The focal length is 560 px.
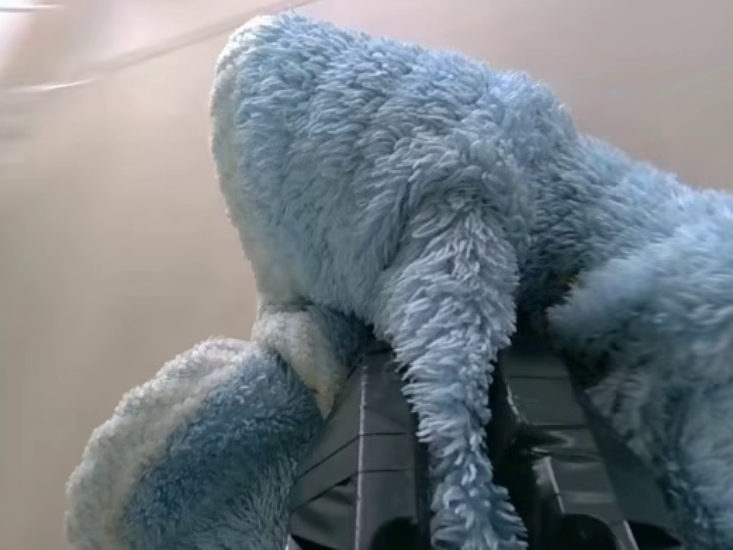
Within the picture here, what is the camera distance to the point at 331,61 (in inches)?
3.54

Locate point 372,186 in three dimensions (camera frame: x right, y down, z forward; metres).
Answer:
(0.001, -0.013, 0.081)

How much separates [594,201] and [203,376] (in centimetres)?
6.9

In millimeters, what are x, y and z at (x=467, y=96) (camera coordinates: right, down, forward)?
(15, -27, 84)

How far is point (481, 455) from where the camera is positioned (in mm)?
62

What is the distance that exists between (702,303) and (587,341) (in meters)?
0.02

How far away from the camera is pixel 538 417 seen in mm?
63

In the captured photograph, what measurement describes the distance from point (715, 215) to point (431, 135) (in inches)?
1.60

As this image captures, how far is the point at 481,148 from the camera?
77 mm

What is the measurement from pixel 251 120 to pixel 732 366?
0.253ft

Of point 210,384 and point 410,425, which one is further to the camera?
point 210,384

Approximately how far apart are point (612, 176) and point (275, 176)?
0.05 metres

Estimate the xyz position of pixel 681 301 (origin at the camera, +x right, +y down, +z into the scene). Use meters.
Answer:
(0.038, 0.003, 0.065)

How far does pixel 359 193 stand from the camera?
3.23 inches

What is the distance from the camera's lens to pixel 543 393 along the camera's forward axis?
66mm

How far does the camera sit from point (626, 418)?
71 mm

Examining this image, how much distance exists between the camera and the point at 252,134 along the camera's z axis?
0.299 feet

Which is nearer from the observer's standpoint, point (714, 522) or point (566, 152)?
point (714, 522)

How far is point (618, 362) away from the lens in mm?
73

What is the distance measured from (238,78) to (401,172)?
3.5 centimetres

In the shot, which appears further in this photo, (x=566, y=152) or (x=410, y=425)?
(x=566, y=152)
